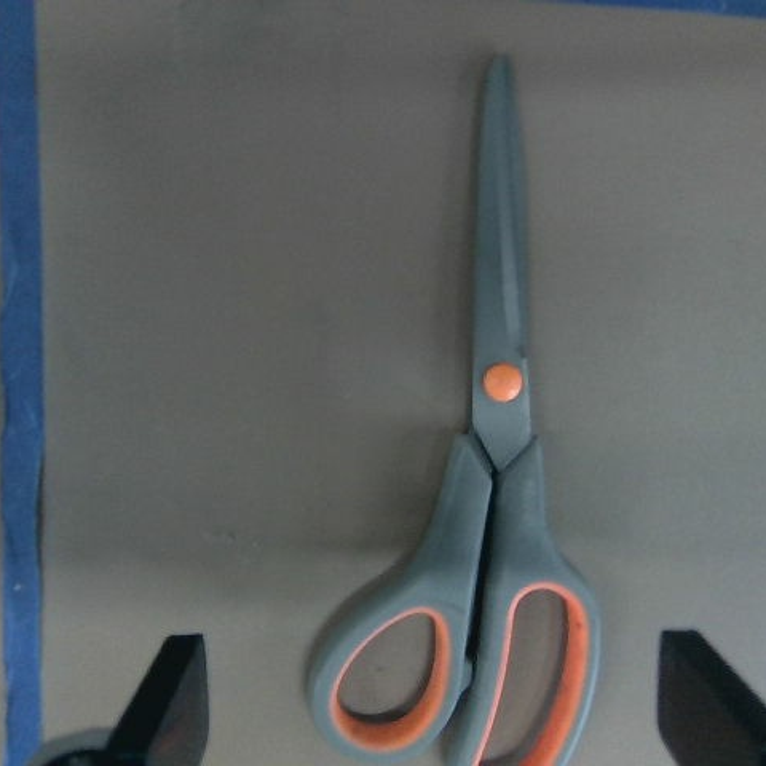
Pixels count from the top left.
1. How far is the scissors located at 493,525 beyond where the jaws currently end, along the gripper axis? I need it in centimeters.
4.1 centimeters
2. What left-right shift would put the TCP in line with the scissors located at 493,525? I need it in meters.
right by 0.021 meters
